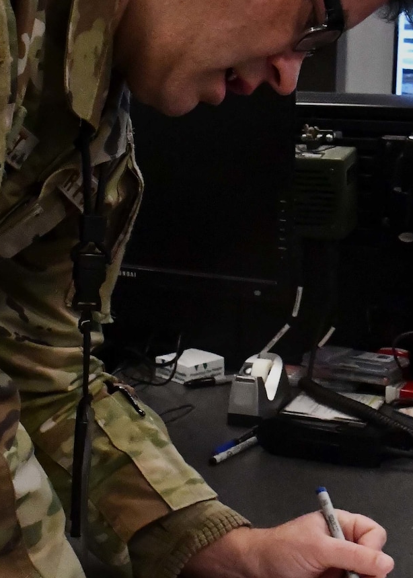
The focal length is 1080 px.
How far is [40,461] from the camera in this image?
112cm

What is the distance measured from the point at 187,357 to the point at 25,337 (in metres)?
0.61

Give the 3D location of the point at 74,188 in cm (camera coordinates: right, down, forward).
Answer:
(-12, -10, 102)

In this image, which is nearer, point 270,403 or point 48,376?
point 48,376

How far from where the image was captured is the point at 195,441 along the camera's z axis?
1421mm

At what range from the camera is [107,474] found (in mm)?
1106

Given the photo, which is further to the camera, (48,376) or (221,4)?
(48,376)

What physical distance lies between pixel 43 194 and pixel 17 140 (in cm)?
8

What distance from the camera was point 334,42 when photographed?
102 cm

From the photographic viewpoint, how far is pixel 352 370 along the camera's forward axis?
161 centimetres

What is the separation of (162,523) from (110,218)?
31cm

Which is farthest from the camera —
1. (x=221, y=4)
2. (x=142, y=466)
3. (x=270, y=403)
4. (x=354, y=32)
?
(x=354, y=32)

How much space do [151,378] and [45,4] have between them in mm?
891

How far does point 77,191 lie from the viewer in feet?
3.36

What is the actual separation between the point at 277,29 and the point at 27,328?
40 cm

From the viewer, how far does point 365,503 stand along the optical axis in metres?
1.23

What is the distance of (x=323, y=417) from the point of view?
1444 mm

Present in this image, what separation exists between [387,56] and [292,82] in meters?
3.26

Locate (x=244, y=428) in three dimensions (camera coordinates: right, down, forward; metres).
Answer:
(0.05, 0.19, 1.47)

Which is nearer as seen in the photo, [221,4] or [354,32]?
[221,4]

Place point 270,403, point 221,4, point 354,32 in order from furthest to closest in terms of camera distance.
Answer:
1. point 354,32
2. point 270,403
3. point 221,4

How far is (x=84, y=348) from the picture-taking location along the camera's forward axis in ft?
3.43

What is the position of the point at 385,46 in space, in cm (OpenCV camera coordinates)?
(70, -95, 415)
